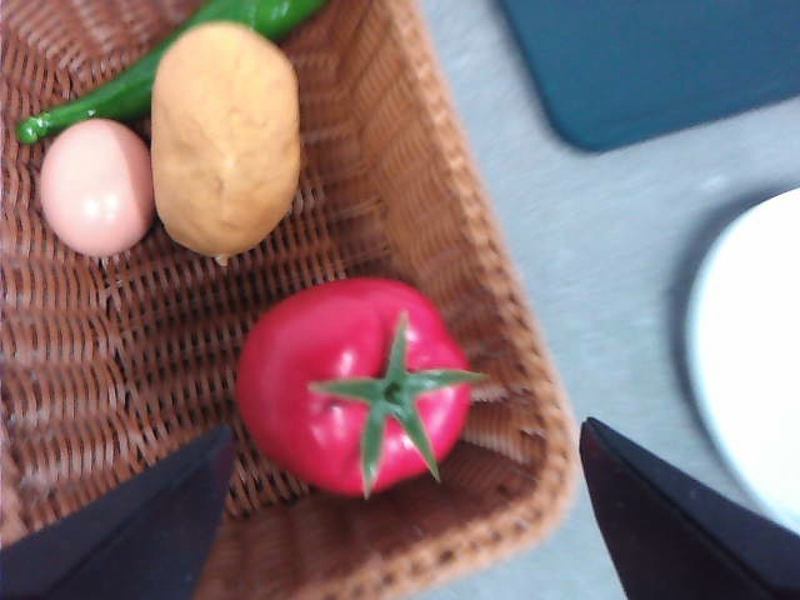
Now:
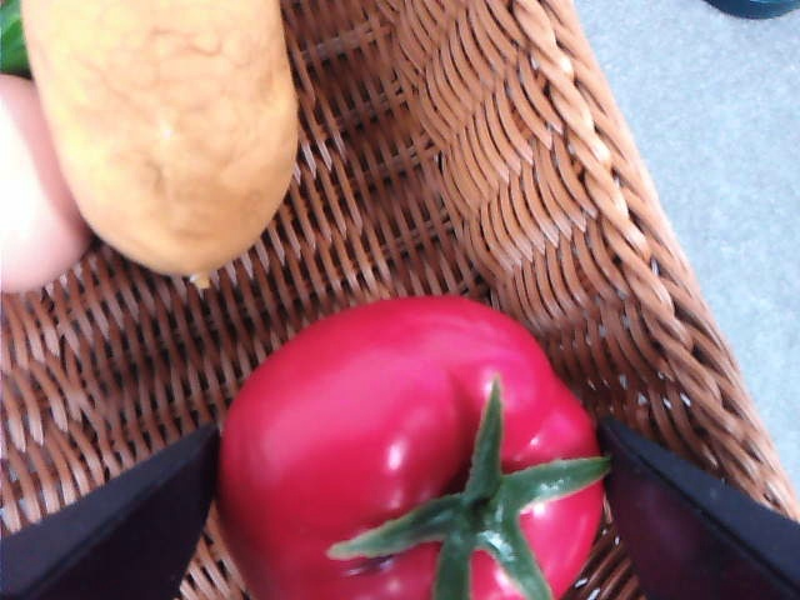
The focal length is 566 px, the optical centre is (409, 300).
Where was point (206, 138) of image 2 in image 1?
[252, 171]
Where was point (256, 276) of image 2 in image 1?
[253, 270]
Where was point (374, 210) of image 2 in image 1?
[339, 237]
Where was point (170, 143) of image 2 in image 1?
[232, 170]
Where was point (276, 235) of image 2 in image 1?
[271, 245]
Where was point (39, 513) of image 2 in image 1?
[83, 407]
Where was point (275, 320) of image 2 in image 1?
[263, 300]
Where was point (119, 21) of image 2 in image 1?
[214, 101]
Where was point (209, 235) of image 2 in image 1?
[241, 229]
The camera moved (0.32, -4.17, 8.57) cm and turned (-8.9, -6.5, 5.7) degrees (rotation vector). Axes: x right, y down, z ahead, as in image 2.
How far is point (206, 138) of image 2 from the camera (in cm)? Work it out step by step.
In image 1: (252, 171)
Lens distortion: small
With the camera's turn undone = (252, 171) rotated by (8.9, 6.5, -5.7) degrees = (297, 93)
Shift in x = 297 - 206 = 91 px
Pixels from centre = 297 - 409 = -112 px
Depth = (focal length * move right - pixels from centre * move ahead) / shift = (566 * 0.32 - (-112) * 8.57) / 91 = (181.12 - (-959.84)) / 91 = 1140.96 / 91 = 12.5 cm
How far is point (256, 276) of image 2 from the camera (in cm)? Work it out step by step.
In image 1: (253, 270)
Lens distortion: small
With the camera's turn undone = (253, 270) rotated by (8.9, 6.5, -5.7) degrees = (312, 195)
Shift in y = 195 - 276 = -81 px
Pixels from centre = 195 - 300 = -105 px
Depth = (focal length * move down - pixels from centre * move ahead) / shift = (566 * (-4.17) - (-105) * 8.57) / (-81) = (-2360.22 - (-899.85)) / (-81) = -1460.37 / (-81) = 18.0 cm
